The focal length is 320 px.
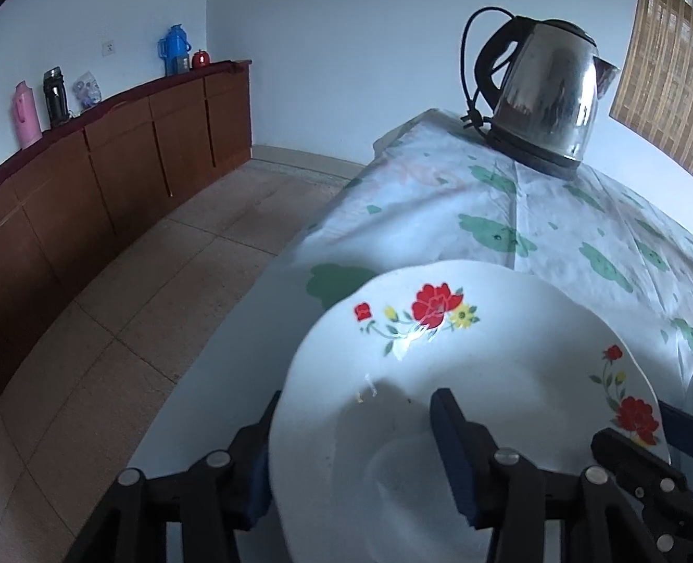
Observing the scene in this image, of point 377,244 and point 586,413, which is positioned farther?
point 377,244

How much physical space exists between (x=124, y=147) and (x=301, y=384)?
1.686 metres

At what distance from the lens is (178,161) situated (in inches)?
61.76

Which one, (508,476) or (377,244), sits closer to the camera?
(508,476)

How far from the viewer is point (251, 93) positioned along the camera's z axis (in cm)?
187.0

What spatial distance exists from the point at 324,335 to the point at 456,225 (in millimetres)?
161

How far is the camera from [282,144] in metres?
2.059

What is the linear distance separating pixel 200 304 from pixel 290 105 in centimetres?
142.5

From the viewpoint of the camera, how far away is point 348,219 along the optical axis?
0.221 metres

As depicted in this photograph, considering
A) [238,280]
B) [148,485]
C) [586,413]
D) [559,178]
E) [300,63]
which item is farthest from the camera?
[300,63]

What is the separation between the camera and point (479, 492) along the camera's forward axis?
0.196 ft

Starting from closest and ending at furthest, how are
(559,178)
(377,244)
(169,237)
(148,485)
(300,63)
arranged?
(148,485)
(377,244)
(559,178)
(169,237)
(300,63)

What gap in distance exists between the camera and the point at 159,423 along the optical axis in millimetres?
111

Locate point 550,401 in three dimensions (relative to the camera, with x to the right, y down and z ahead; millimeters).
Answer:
(100, 57, 124)

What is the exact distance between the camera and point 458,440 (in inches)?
3.13

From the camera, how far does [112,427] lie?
75.9 centimetres

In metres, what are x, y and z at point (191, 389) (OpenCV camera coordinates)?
(-0.070, 0.046, 0.124)

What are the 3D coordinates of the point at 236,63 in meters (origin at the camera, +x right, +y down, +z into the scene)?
(-0.709, -1.406, 1.596)

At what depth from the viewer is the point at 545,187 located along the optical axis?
0.326m

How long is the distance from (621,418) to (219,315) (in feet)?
3.953

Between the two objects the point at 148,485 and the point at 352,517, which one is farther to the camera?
the point at 352,517

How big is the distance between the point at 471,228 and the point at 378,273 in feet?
0.326

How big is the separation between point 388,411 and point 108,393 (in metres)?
1.176
